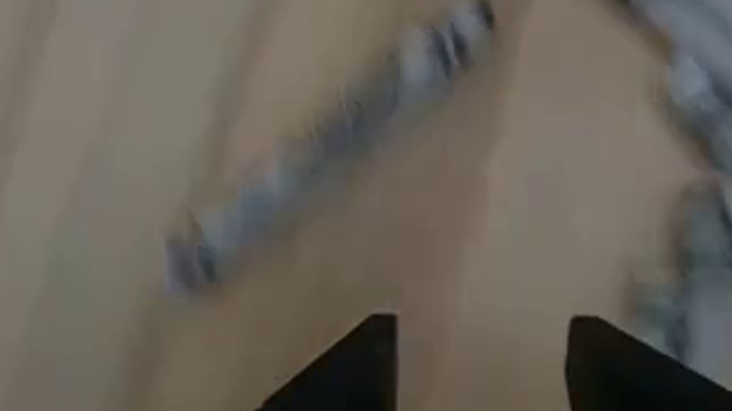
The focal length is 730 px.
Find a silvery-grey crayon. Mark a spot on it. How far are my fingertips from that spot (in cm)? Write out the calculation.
Where the fingertips would meet: at (491, 354), depth ~ 11.0 cm
Silvery-grey crayon: at (410, 82), depth ~ 14.1 cm
Ahead = object depth - fingertip depth = 14.1 - 11.0 = 3.1 cm
Right of the fingertips ~ -1.3 cm
Down from the fingertips ~ -4.7 cm
Total distance = sqrt(ahead**2 + right**2 + down**2) = sqrt(3.1**2 + (-1.3)**2 + (-4.7)**2) = 5.8 cm
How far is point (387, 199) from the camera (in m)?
0.14
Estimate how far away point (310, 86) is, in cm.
13.9
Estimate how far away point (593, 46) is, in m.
0.15
